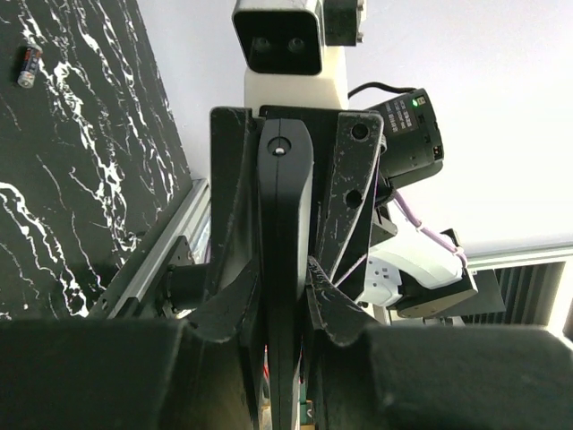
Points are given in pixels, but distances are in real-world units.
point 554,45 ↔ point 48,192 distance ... 791 mm
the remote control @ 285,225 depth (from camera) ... 88 mm
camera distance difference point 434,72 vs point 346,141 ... 465 mm
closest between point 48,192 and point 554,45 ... point 48,192
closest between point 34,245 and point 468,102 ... point 34,245
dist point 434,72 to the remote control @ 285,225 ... 666 mm
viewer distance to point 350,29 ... 166 mm
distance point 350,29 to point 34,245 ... 288 mm
